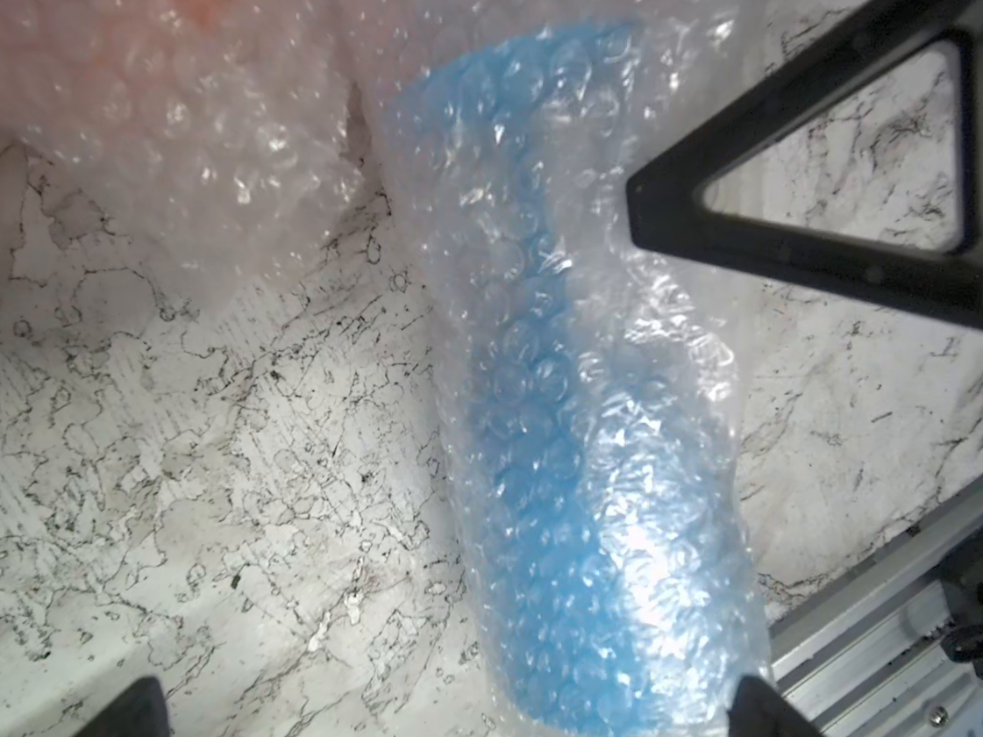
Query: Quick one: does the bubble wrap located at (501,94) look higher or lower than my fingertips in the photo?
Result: higher
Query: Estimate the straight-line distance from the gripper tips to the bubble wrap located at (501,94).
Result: 0.118 m
